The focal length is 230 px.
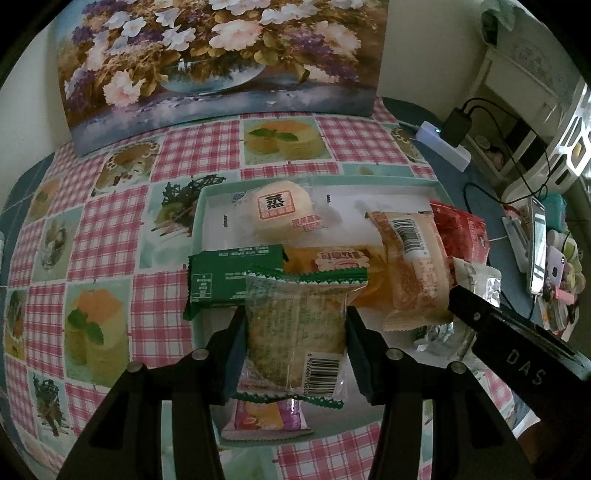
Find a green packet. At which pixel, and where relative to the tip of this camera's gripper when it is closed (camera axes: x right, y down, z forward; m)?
[229, 280], offset (-0.045, -0.016, 0.023)

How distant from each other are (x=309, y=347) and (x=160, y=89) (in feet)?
1.340

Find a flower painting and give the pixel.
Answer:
(221,55)

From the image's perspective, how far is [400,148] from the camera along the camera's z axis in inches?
12.43

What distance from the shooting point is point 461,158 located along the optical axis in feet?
1.000

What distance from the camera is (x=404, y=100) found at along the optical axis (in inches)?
16.55

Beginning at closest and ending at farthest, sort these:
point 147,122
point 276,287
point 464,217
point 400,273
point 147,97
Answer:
point 276,287 → point 400,273 → point 464,217 → point 147,97 → point 147,122

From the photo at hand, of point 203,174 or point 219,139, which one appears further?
point 219,139

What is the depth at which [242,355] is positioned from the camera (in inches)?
3.61

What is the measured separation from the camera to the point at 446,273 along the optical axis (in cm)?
13.1

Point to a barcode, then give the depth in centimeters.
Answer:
(411, 237), 14.8 centimeters

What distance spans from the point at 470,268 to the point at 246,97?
37.4 centimetres

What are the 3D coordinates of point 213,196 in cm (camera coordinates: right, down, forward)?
(-8.3, -5.8, 21.6)

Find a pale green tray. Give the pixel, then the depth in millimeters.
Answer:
(199,229), 196 millimeters

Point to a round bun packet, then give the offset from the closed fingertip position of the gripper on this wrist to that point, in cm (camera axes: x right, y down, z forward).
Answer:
(280, 210), offset (-1.1, -6.9, 5.2)

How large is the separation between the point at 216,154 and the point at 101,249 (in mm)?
194

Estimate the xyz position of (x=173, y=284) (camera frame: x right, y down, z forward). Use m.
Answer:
(-0.115, 0.030, 0.194)

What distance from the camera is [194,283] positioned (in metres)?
0.152

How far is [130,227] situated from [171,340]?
0.472 ft

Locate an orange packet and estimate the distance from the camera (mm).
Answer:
(332, 262), 165 mm

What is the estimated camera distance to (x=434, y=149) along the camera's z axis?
13.07 inches

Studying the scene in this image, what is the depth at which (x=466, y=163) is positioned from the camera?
0.993ft

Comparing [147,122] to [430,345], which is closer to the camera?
[430,345]
